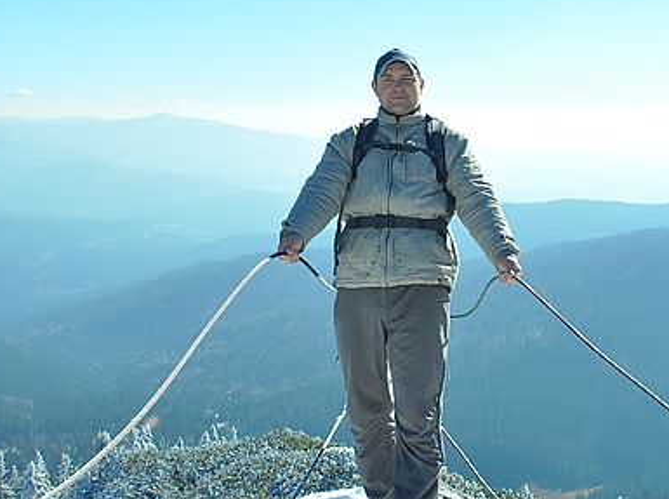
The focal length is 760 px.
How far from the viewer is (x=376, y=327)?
764 centimetres

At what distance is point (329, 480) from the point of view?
2889cm

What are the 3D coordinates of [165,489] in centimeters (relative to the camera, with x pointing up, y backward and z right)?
(-1578, -5197, -1076)

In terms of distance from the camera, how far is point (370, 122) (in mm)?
7582

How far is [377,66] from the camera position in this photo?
748cm

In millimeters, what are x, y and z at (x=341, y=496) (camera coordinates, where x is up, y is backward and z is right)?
(-3484, -10889, 156)

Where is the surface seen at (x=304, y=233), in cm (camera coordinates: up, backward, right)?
(15, -748, -25)

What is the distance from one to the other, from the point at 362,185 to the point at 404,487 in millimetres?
3218

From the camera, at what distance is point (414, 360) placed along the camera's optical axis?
7484mm

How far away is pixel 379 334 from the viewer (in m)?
7.66

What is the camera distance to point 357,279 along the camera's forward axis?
7495mm

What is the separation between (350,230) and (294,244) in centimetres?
56

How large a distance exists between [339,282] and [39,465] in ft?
215

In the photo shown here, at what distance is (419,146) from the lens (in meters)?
7.34

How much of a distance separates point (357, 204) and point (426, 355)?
164cm

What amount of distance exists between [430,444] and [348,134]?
3.29 metres

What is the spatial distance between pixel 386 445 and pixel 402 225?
8.29 feet

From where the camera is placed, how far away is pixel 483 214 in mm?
7264
